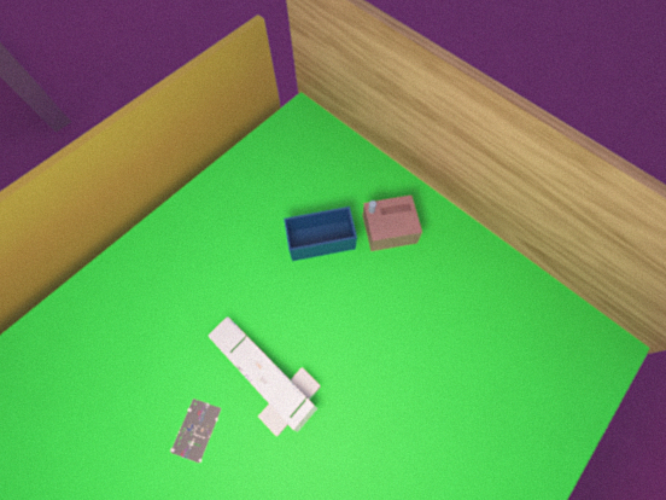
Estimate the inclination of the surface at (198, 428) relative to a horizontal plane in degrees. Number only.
0
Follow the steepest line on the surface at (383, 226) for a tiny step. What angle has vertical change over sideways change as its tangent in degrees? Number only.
0
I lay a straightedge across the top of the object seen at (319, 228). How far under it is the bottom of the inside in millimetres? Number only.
57
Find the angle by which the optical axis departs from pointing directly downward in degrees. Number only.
21
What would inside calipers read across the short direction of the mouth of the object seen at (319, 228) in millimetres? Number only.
61
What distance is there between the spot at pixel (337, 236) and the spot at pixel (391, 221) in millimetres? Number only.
119
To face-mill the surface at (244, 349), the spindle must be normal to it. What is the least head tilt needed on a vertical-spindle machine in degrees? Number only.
12
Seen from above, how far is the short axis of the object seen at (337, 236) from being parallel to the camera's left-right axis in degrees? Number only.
81
